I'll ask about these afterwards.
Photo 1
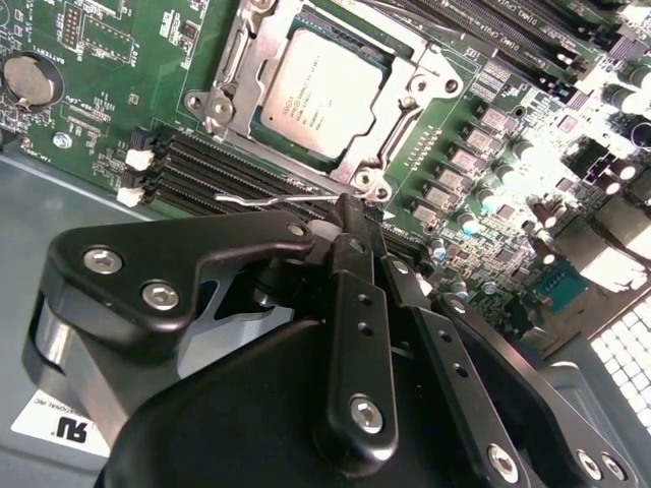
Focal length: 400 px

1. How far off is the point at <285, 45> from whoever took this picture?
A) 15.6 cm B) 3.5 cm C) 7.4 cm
A)
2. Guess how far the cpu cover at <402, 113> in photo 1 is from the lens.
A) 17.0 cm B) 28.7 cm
A)
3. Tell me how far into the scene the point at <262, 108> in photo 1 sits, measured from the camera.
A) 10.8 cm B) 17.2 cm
B)
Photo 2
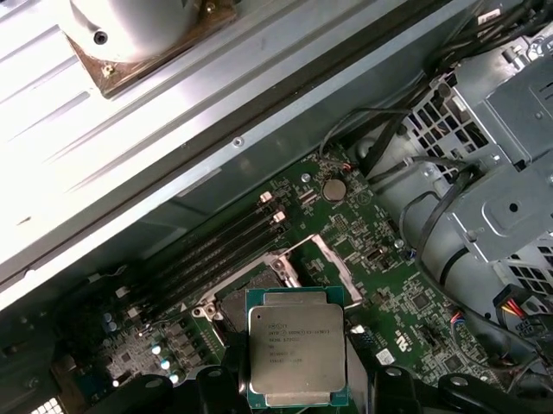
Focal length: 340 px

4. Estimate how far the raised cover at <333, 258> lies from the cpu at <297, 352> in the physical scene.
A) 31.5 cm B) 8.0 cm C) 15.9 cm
C)
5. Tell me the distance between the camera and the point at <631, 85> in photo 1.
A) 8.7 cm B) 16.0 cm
B)
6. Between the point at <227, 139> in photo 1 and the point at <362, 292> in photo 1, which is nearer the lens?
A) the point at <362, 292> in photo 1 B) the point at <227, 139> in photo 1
A)
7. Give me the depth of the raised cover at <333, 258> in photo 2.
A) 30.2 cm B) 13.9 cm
A)
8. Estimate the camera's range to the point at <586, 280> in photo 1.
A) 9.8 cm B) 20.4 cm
B)
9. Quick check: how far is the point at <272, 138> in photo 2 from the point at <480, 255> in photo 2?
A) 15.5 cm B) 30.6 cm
A)
